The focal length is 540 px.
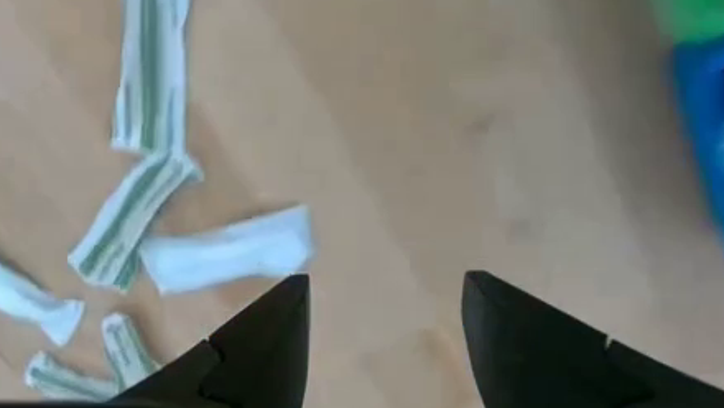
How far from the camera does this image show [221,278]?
0.827ft

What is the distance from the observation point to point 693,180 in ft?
0.715

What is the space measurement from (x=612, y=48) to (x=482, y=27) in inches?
1.88

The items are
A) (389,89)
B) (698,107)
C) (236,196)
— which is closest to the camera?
(698,107)

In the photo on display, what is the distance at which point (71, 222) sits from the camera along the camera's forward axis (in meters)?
0.247

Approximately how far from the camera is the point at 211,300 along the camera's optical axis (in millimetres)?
260

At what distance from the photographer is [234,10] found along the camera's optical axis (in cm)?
20.1

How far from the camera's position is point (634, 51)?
0.199 metres

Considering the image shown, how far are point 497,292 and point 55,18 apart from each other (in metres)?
0.206

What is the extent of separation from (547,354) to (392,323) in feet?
0.621

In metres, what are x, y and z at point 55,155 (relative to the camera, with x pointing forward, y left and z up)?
(0.232, 0.139, 0.022)

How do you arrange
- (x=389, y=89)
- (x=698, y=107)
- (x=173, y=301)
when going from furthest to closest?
(x=173, y=301)
(x=389, y=89)
(x=698, y=107)

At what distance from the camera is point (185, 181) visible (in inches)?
9.18

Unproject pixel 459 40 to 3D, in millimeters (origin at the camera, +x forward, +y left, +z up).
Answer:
(201, -36, 61)

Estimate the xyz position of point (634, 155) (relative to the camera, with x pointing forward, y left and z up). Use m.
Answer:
(0.216, -0.107, 0.019)

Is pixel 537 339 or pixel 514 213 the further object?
pixel 514 213

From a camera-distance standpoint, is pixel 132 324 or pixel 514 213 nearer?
pixel 514 213

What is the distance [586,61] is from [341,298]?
0.145 meters

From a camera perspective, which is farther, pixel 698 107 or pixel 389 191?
pixel 389 191

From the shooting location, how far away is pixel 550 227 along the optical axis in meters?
0.231

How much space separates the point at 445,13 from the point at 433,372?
0.558 ft

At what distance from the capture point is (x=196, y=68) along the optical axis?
8.34 inches

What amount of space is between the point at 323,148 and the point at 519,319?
0.497ft
